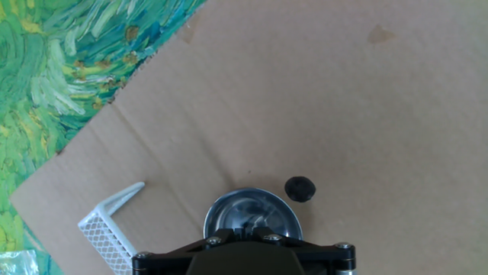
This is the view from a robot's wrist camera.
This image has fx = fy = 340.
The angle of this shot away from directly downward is 16 degrees.
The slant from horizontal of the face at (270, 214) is 12 degrees.
